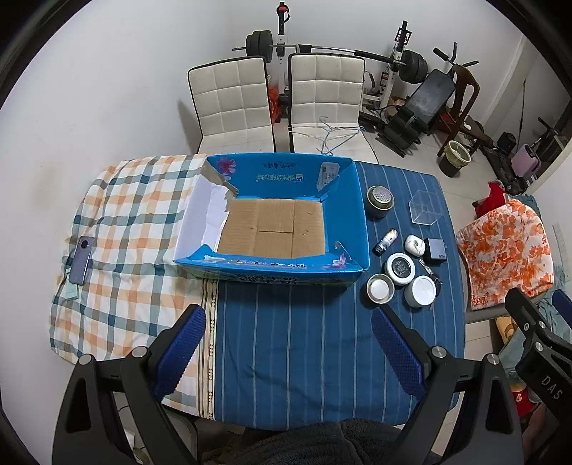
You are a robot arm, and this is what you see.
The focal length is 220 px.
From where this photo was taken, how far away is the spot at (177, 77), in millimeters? 847 mm from the camera.
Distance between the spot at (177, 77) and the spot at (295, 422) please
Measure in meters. Just about 1.528 m.
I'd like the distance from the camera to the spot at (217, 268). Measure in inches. I'd say 13.5 in.
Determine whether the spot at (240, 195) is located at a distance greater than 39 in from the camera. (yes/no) no
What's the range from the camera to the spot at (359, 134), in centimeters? 104.5 cm from the camera.
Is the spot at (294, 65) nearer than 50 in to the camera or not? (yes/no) yes
